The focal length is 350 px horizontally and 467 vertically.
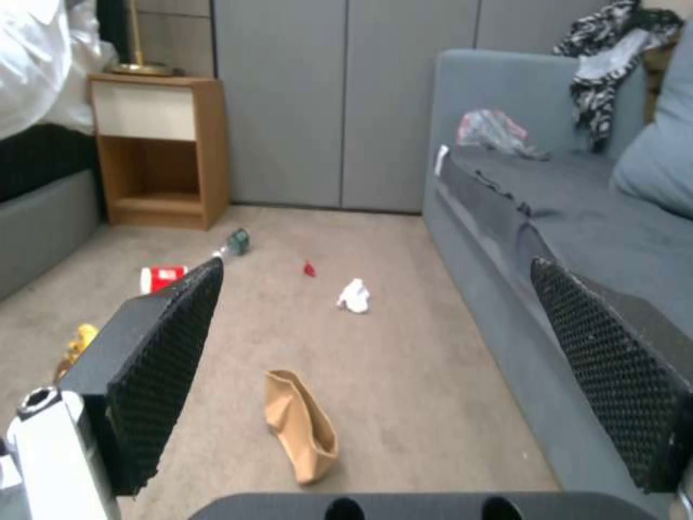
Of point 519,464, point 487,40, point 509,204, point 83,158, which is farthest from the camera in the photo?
point 487,40

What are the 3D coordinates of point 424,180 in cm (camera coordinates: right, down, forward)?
(35.6, -26.8, 159.2)

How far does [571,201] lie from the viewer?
78.2 cm

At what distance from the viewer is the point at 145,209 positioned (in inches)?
53.30

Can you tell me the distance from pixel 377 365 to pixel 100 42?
4.258 ft

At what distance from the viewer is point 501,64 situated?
4.376 ft

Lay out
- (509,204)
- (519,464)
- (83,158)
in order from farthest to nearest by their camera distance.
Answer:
1. (83,158)
2. (509,204)
3. (519,464)

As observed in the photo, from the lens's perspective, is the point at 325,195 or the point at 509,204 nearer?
the point at 509,204

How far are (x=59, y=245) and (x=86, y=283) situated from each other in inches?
7.24

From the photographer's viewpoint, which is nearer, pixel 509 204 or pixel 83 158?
pixel 509 204

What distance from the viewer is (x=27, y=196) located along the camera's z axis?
0.982 meters

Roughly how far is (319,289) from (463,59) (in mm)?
878

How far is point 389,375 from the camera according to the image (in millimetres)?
784

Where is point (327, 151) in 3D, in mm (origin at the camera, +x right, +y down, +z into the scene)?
(-83, -359, 1556)

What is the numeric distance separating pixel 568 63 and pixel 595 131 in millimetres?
227

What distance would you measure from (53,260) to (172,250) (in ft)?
1.079

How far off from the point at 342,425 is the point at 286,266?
0.572m

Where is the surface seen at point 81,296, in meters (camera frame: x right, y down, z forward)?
(-0.720, 0.075, 0.951)

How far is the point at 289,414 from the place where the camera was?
0.618 metres

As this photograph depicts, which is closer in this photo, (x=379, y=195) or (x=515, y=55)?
(x=515, y=55)

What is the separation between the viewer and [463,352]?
866 millimetres

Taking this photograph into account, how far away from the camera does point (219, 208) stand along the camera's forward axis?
147.7 centimetres

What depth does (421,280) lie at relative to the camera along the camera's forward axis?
1.142 m
